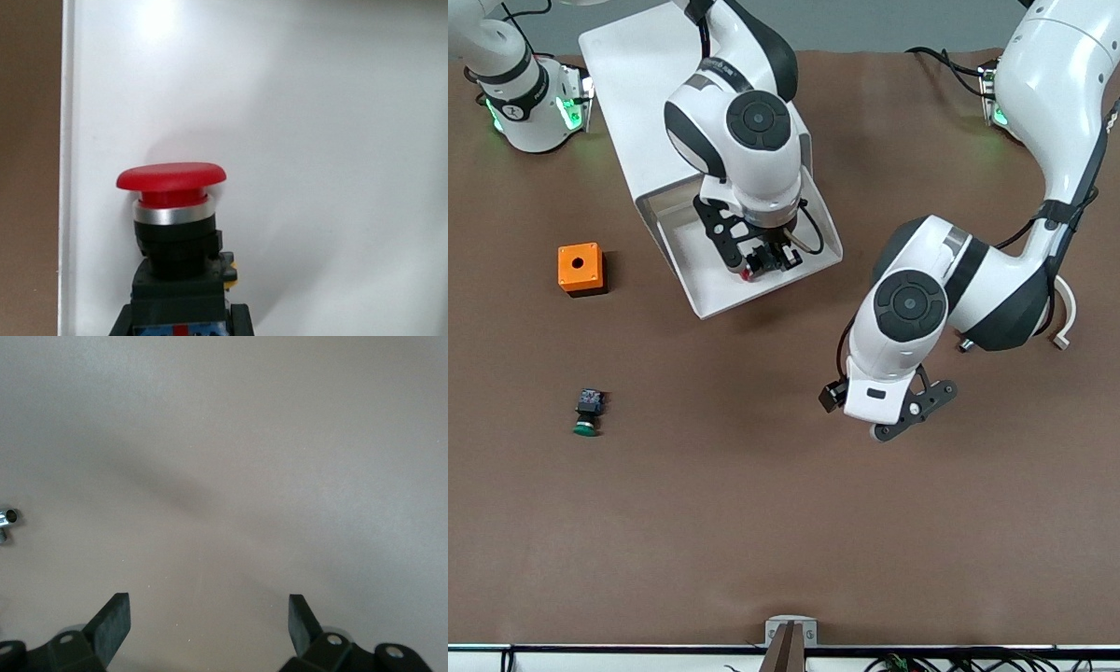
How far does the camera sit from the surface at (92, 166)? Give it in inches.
approx. 6.1 in
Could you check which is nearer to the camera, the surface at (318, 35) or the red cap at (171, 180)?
the red cap at (171, 180)
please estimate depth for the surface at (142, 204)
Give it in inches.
approx. 5.1 in
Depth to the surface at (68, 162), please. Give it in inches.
approx. 6.0 in
